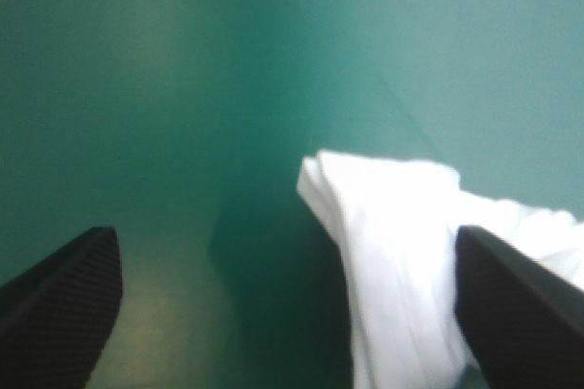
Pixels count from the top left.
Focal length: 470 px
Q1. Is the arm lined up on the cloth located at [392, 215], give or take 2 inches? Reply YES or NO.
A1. YES

